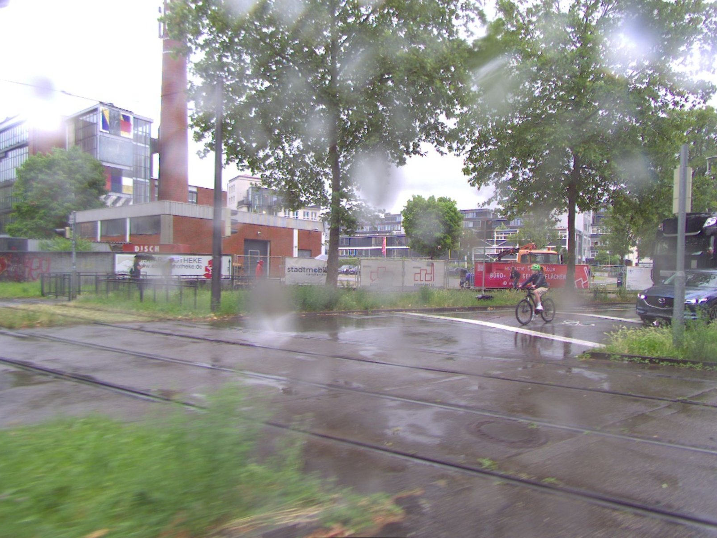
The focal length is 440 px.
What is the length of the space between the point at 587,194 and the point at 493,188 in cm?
615

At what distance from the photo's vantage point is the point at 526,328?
35.5 ft

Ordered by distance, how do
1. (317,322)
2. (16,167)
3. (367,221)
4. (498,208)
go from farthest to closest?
(16,167) > (498,208) > (367,221) > (317,322)

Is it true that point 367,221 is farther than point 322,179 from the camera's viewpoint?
No

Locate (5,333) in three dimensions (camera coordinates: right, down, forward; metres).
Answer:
(-7.06, 1.24, 8.92)

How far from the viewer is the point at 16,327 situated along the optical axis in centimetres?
1033

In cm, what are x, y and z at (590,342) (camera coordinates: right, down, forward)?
(428, 130, 805)

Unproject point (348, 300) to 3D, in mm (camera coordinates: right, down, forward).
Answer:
(-320, 1051, 15310)

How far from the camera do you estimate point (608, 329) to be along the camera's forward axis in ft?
26.8

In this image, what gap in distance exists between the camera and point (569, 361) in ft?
24.4

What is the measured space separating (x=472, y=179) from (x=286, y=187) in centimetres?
951

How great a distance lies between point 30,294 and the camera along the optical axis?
60.5 feet

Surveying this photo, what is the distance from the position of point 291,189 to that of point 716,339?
60.7ft

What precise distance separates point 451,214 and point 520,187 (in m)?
24.0

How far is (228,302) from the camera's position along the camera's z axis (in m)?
13.0

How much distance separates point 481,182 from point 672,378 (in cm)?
1685

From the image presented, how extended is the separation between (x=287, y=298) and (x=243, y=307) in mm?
1695

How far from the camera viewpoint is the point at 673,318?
7.69 meters

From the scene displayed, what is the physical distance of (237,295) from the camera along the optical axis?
13827mm

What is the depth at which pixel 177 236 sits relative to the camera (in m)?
27.9

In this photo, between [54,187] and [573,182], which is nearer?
[573,182]

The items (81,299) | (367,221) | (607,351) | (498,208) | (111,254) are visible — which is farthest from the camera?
(498,208)

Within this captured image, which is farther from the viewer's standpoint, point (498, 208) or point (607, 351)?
point (498, 208)
